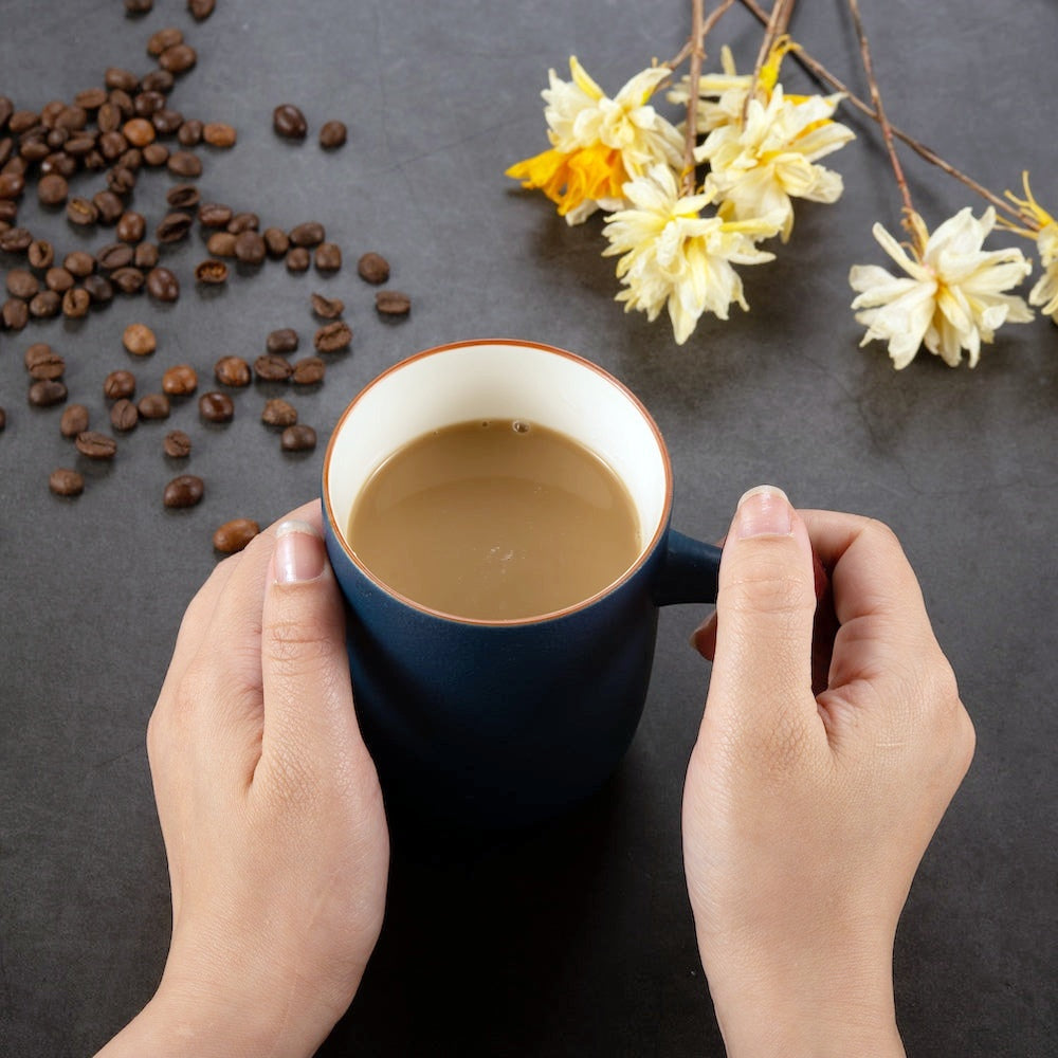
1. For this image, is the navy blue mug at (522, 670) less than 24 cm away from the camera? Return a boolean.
False
